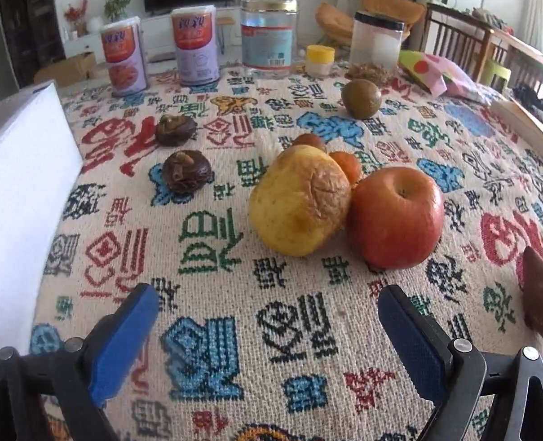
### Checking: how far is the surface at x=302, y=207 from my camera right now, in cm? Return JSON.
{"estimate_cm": 14.2}

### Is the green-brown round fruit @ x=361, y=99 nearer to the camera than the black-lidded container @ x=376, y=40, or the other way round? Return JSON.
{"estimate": "green-brown round fruit"}

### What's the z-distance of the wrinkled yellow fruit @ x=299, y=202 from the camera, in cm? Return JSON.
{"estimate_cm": 14.2}

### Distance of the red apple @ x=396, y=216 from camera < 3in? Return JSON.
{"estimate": false}

